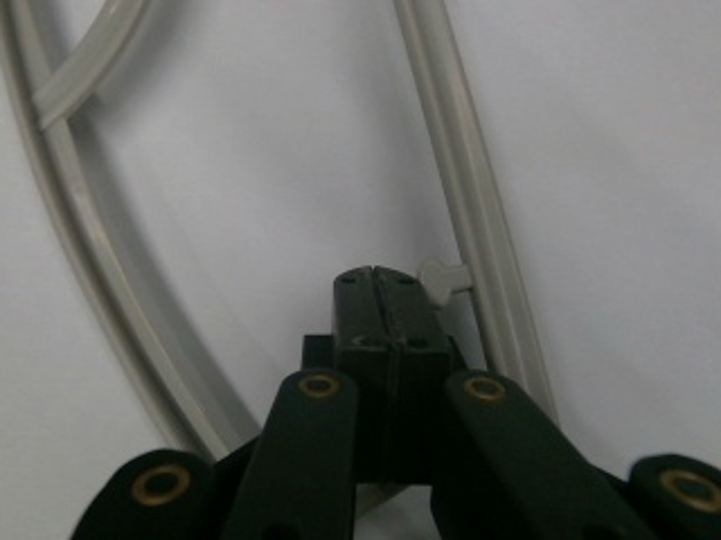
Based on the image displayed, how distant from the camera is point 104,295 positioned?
109mm

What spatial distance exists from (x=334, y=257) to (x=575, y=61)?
8.4 cm

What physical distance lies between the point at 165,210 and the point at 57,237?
26 millimetres

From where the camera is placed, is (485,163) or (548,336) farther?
(548,336)

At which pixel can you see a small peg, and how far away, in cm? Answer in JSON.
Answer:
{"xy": [442, 275], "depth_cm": 8.9}

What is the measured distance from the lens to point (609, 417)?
11.6 cm

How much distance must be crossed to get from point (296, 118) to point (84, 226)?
58mm

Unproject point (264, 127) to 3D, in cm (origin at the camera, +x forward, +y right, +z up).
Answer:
(12.1, -2.4, 3.6)

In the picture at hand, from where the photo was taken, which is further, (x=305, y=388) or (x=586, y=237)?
(x=586, y=237)

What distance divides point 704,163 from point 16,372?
175 mm

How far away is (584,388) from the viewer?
0.383 ft

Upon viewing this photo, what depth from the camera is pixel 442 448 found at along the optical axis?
0.074 meters

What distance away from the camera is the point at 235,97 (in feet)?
0.400

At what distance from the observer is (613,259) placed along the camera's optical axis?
0.406 feet

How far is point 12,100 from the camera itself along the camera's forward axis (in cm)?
11.4

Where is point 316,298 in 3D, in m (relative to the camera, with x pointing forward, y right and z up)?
(0.114, -0.010, -0.007)

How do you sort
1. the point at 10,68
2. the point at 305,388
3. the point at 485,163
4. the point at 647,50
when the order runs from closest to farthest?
the point at 305,388
the point at 485,163
the point at 10,68
the point at 647,50

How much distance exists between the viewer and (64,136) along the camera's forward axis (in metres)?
0.115
